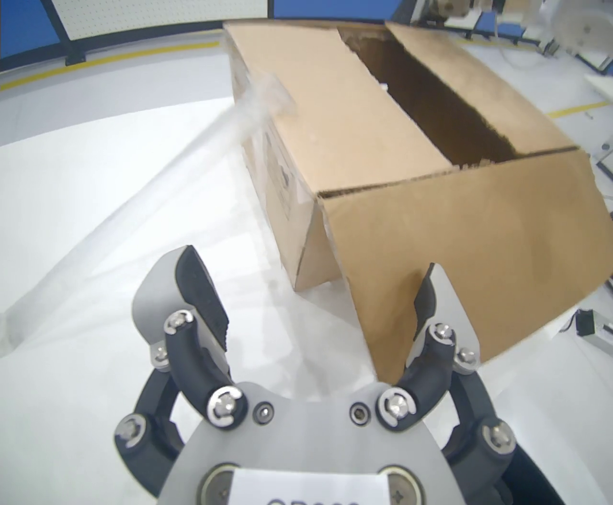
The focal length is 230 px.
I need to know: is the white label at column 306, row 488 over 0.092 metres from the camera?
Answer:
no
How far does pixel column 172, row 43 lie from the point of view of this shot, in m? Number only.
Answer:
1.570
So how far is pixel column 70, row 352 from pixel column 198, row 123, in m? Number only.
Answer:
0.355
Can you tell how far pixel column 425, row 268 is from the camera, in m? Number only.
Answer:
0.134
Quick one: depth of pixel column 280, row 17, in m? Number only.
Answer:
1.806
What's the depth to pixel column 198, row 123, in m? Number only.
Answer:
0.368
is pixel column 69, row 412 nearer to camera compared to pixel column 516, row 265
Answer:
no
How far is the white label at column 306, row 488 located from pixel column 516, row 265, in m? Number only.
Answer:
0.183
